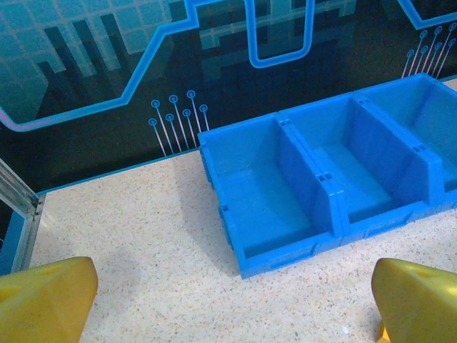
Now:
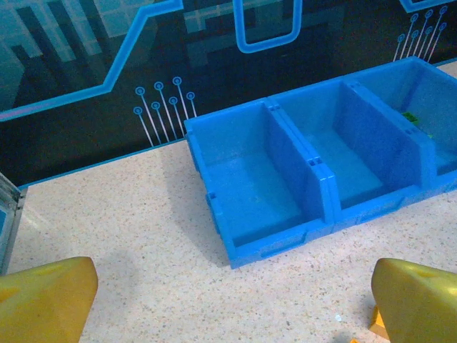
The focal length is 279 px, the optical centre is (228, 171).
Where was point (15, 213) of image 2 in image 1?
[33, 218]
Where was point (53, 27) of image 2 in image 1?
[77, 45]
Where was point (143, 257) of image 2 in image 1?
[156, 265]
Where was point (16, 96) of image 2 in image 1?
[39, 108]
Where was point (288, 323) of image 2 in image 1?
[296, 333]
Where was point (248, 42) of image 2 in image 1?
[260, 58]
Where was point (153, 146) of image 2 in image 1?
[166, 155]
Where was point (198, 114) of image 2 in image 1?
[211, 127]
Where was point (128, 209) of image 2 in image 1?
[141, 217]
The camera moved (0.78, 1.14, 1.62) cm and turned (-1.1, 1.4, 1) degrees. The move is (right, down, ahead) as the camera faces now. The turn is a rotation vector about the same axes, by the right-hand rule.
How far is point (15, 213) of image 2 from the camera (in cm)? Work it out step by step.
Same point in image 1: (33, 218)
Lens distortion: small
Corrected for the turn = (33, 218) rotated by (1.1, -1.4, -1) degrees = (24, 217)
Disparity in x = 24 - 15 = 9 px, too small to triangulate
Estimated depth ~ 53.4 cm
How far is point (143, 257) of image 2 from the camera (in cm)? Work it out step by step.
Same point in image 1: (156, 265)
Lens distortion: small
Corrected for the turn = (156, 265) rotated by (1.1, -1.4, -1) degrees = (151, 261)
Disparity in x = 151 - 143 = 8 px, too small to triangulate
Estimated depth ~ 43.6 cm
